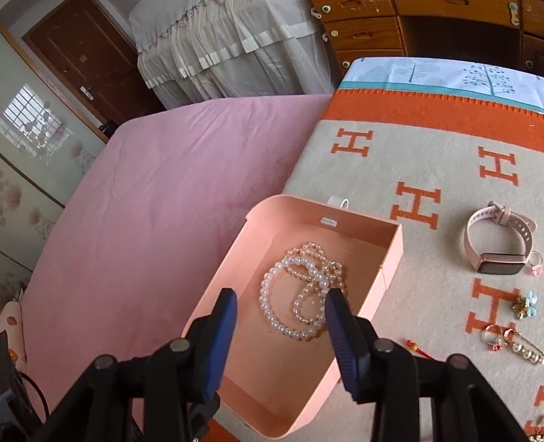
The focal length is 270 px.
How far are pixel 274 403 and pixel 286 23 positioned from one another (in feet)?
4.08

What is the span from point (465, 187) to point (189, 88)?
5.859 ft

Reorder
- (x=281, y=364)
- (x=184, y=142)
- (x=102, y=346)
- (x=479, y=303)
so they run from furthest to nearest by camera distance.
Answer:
(x=184, y=142) → (x=102, y=346) → (x=281, y=364) → (x=479, y=303)

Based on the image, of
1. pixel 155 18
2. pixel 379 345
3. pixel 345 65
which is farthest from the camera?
pixel 155 18

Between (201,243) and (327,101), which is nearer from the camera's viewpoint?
(201,243)

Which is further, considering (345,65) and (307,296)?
(345,65)

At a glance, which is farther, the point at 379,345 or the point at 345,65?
the point at 345,65

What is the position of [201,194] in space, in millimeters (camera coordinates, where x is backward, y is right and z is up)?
(-600, -164, 61)

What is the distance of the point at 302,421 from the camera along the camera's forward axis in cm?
14.2

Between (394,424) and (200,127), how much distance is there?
0.87 m

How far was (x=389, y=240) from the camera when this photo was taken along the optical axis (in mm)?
194

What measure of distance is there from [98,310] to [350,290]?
27.61 inches

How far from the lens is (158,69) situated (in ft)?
5.18

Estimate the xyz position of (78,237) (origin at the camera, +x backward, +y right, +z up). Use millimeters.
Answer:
(-933, -857, -66)

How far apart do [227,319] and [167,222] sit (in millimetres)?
571

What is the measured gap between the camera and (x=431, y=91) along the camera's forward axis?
0.921 feet

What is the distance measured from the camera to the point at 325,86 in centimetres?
118.4

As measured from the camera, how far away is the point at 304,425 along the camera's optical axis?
150mm

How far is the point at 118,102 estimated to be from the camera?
7.887 ft

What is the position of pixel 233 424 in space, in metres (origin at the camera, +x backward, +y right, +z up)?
(-0.187, -0.037, -0.186)

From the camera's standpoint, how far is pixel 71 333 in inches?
24.54

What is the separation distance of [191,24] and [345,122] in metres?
1.39

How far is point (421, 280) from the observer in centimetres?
18.4
